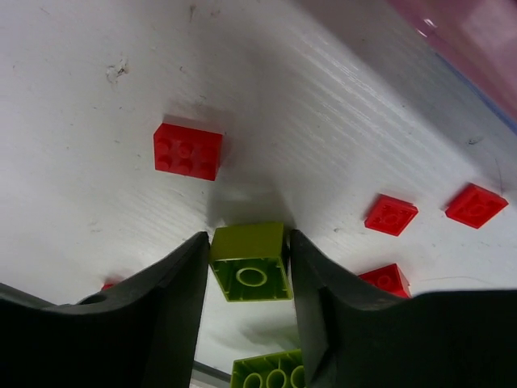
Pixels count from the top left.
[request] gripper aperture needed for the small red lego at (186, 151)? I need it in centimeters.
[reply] 2.4 cm
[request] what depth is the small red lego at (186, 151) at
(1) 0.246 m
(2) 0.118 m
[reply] (2)
